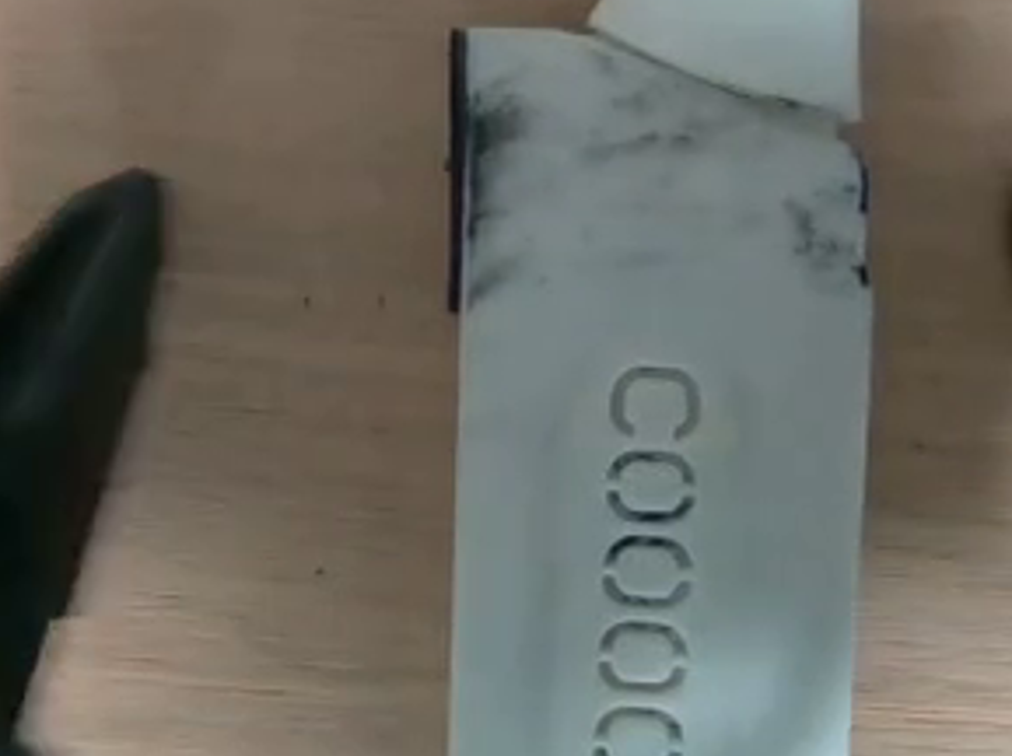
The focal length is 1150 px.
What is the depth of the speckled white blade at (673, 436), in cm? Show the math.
Actual size ≈ 4.2 cm
Edge pixels: (460, 434), (863, 438)
Size in pixels = √((863 − 460)² + (438 − 434)²) = 403 px
Depth = focal length × actual size / size in pixels = 1150 × 4.2 / 403 = 12.0 cm
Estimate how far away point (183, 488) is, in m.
0.137
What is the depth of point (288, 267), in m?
0.138
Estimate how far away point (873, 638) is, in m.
0.136
